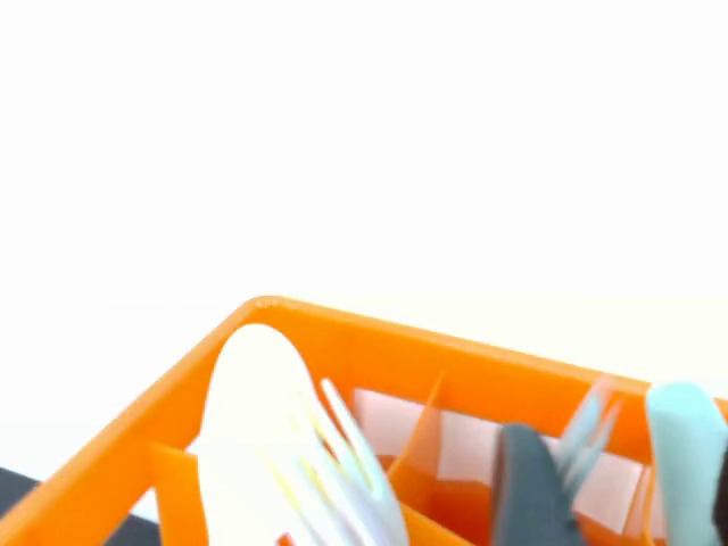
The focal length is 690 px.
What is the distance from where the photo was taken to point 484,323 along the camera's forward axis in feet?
0.77

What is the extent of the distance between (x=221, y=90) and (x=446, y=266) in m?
0.10

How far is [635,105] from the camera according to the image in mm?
193

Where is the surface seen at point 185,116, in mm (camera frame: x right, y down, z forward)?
(-60, -59, 237)

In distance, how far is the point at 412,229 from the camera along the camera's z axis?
230mm

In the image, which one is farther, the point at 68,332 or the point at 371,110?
the point at 68,332

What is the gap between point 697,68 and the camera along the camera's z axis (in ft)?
0.60

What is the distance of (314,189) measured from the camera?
0.23 m

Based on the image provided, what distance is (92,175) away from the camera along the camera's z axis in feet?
0.85

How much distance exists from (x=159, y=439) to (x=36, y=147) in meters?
0.13

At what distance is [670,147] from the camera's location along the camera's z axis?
0.638ft

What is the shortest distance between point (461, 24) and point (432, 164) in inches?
1.66

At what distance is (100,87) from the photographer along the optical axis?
0.24m

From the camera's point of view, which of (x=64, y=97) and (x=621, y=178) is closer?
(x=621, y=178)

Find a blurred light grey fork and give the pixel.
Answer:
[586, 427]

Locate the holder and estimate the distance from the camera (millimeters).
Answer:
[375, 340], 224 millimeters

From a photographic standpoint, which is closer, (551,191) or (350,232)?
(551,191)

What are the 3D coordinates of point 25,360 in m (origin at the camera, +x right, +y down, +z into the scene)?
(-0.153, 0.033, 0.317)

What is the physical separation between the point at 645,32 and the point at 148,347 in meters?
0.22
